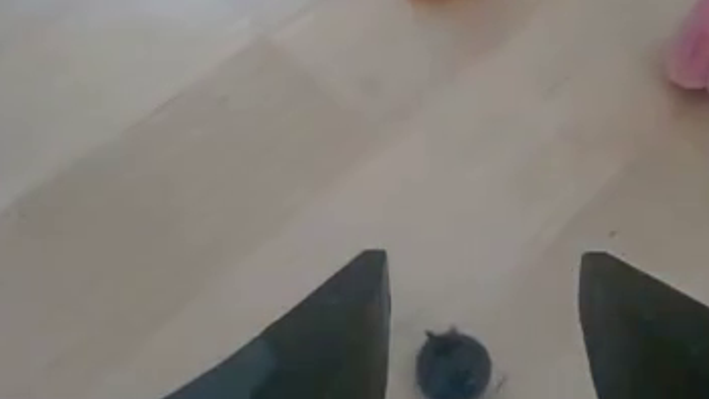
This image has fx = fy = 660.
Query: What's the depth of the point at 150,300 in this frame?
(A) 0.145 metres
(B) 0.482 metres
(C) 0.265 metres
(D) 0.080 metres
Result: (A) 0.145 metres
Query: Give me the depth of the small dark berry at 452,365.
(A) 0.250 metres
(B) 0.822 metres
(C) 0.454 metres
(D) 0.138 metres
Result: (D) 0.138 metres
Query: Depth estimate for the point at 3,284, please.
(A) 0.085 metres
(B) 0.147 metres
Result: (B) 0.147 metres
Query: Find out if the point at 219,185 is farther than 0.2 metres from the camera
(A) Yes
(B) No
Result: (B) No
